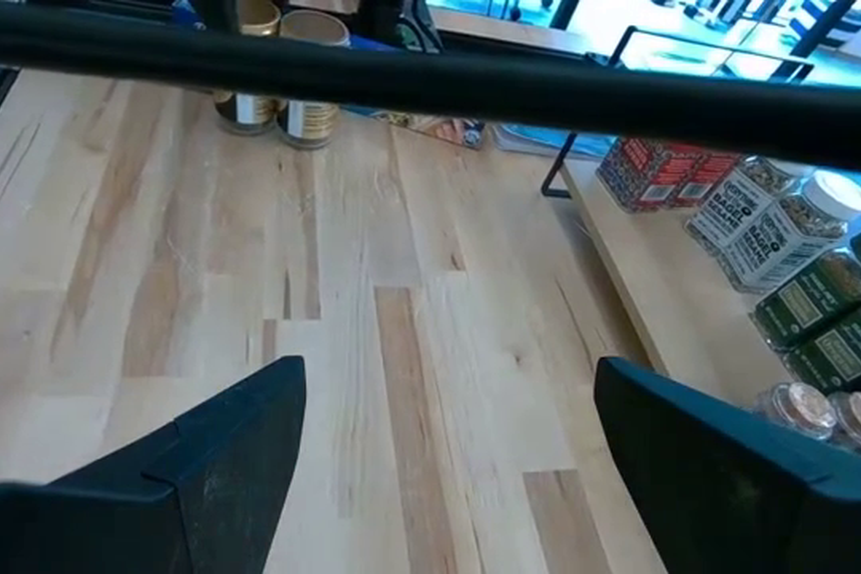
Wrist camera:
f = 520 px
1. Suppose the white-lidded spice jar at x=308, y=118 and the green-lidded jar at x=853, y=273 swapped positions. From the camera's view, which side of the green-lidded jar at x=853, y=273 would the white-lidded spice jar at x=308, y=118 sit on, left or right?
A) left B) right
B
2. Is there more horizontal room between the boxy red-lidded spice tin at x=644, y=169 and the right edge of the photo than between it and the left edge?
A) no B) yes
A
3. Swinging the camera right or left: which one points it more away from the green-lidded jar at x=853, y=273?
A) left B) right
A
